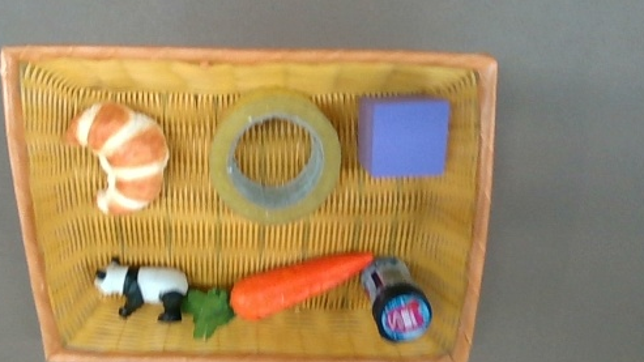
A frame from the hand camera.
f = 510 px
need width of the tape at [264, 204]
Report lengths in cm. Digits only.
10.9
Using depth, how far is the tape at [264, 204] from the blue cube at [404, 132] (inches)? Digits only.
5.1
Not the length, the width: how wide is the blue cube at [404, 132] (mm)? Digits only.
72
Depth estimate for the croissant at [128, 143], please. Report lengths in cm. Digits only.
42.1
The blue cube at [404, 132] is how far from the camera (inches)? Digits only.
16.0
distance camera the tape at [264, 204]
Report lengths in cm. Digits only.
44.0
